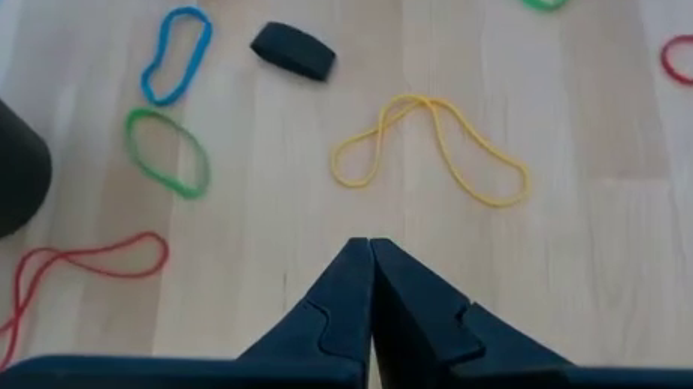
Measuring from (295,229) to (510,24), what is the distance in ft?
0.596

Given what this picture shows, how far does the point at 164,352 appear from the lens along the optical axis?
26.8 cm

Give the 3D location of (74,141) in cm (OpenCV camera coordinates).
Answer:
(-18.0, -3.5, 30.7)

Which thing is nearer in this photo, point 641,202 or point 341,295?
point 341,295

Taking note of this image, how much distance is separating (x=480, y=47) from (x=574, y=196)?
104 mm

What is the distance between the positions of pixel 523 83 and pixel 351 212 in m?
0.128

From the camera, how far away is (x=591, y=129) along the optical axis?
28.2 centimetres

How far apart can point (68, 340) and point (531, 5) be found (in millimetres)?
344

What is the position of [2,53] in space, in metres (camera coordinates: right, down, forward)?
(-0.251, -0.103, 0.331)

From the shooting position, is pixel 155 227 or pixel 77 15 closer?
pixel 155 227

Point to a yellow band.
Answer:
(448, 153)

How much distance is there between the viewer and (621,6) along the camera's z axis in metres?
0.300

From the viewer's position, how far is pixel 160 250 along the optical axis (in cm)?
28.3

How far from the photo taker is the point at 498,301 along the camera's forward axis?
0.262 metres

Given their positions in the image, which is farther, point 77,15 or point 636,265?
point 77,15

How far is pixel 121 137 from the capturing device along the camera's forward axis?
1.001 ft

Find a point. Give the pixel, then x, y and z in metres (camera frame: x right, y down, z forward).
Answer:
[369,296], at (0.003, 0.016, 0.078)

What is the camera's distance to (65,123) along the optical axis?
31.1 cm

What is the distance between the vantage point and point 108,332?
0.273 m

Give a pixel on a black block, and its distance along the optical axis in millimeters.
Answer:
(293, 50), 293 millimeters
